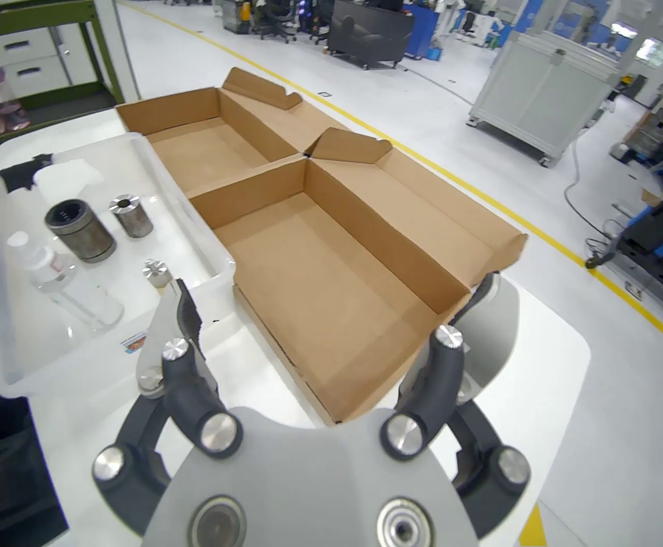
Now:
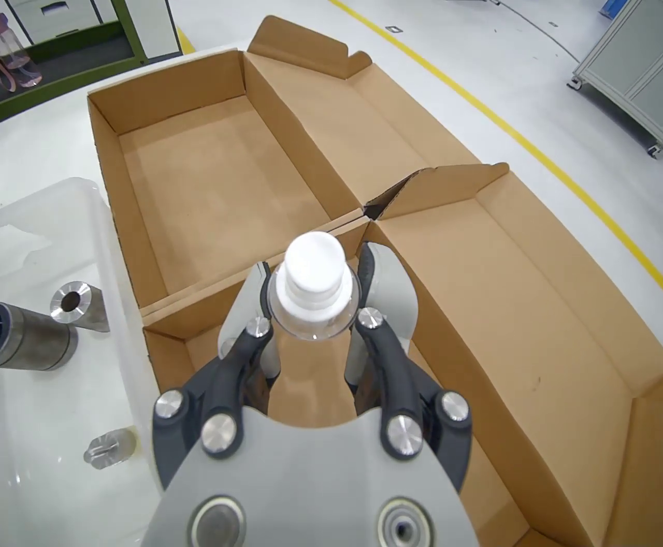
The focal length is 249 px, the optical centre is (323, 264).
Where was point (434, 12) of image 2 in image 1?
[356, 80]
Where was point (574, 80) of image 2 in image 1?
[471, 119]
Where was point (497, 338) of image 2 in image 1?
[385, 206]
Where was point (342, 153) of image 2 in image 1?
[288, 134]
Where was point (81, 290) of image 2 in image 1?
[130, 198]
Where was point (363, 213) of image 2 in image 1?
[302, 155]
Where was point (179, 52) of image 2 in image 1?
hidden
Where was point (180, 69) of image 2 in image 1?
[177, 96]
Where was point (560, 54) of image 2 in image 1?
[458, 103]
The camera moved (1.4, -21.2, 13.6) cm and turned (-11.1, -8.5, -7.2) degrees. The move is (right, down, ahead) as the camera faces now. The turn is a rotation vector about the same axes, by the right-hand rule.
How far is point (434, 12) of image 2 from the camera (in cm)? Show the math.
Same point in image 1: (356, 80)
Lens distortion: too large to triangulate
Depth ≈ 216.6 cm
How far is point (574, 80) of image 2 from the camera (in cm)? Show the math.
Same point in image 1: (471, 119)
Lens distortion: too large to triangulate
Depth ≈ 187.9 cm
